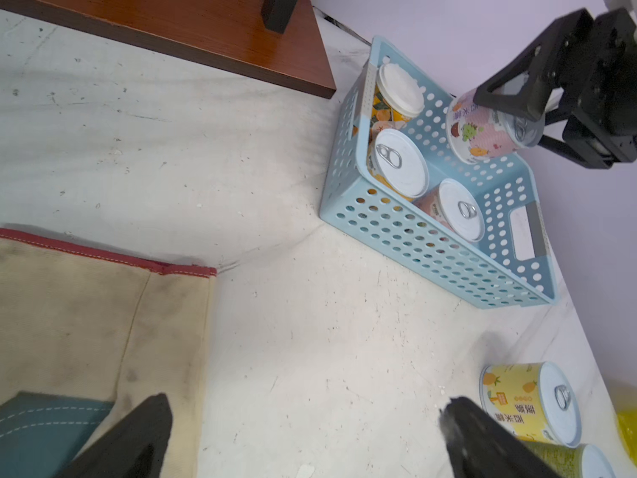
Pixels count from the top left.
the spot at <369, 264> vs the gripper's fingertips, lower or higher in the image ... higher
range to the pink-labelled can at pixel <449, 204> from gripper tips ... 0.288 meters
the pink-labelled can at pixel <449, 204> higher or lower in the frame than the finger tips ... higher
